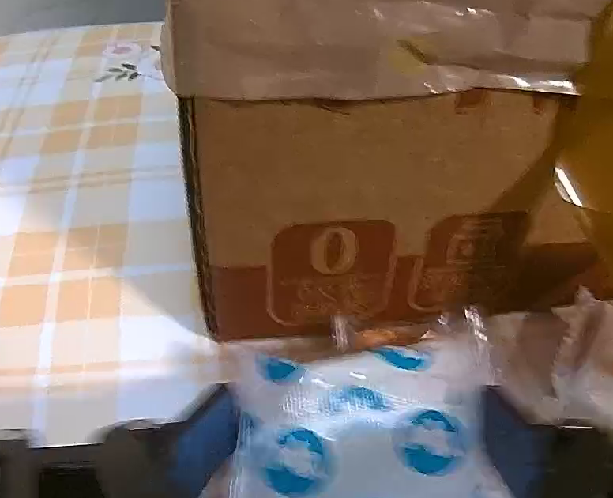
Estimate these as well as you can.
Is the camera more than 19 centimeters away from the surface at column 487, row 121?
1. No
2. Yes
1. No
